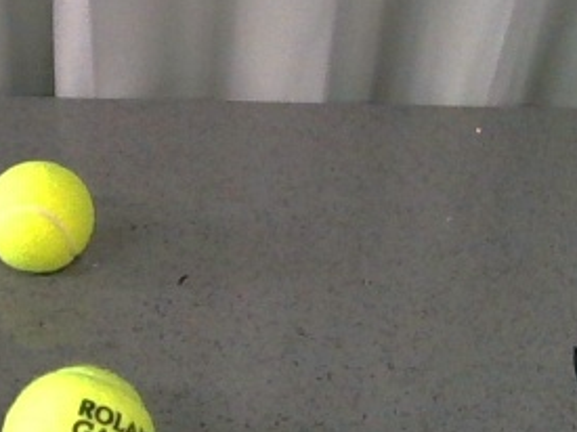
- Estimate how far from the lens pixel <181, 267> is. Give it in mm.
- It's roughly 533 mm from the lens.
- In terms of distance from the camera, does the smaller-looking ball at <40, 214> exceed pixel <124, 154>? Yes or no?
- No
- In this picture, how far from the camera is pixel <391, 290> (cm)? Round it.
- Around 54 cm.
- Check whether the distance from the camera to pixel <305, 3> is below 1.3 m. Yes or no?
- Yes
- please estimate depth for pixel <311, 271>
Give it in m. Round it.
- About 0.55 m.
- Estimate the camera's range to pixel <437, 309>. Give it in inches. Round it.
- 21 in or so.
